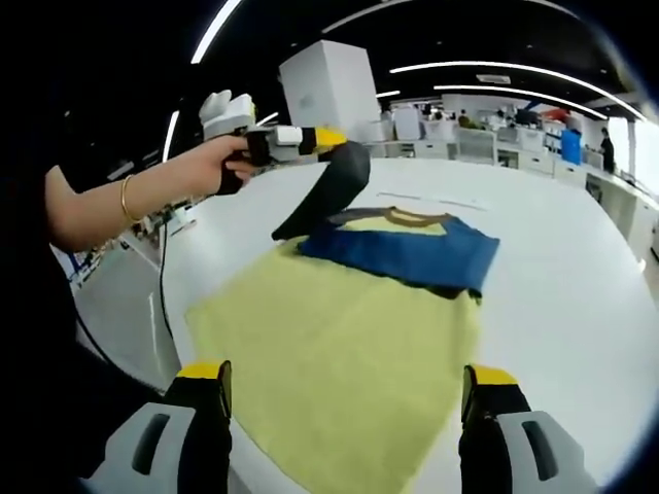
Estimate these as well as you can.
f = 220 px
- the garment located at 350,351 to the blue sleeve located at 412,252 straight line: 0.173 m.
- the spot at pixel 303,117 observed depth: 2.693 m.
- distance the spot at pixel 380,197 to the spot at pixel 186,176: 0.466 m.
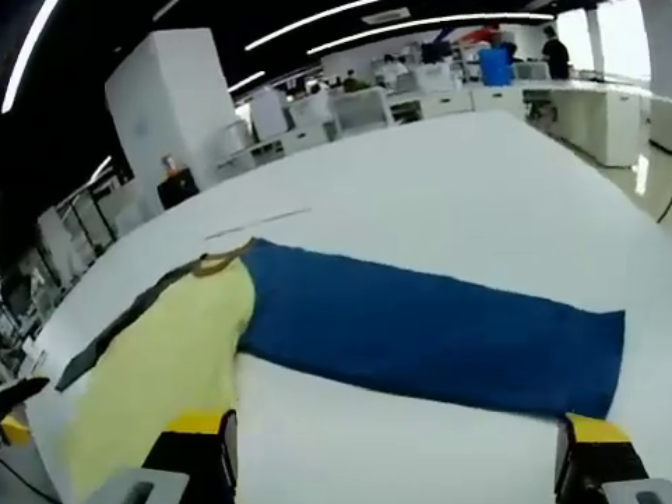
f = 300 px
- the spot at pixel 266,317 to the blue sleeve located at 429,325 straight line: 0.152 m.
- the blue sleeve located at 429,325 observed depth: 0.193 m.
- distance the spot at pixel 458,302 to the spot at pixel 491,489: 0.133 m.
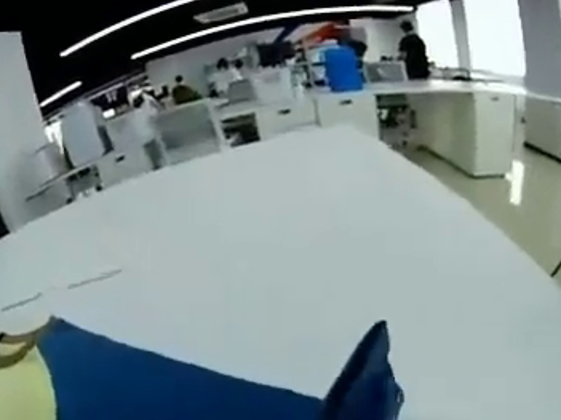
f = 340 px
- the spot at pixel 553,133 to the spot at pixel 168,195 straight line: 3.761 m.
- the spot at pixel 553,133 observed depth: 2.687 m.
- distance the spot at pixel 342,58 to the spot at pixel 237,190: 2.067 m.
